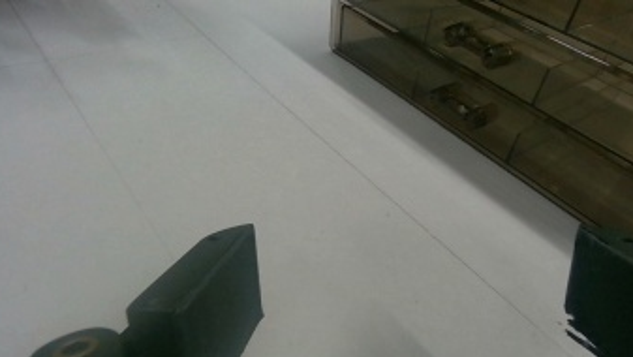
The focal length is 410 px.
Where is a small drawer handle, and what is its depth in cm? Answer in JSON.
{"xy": [494, 51], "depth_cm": 18.4}
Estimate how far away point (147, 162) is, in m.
0.185
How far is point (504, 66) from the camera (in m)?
0.190
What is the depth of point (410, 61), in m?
0.233
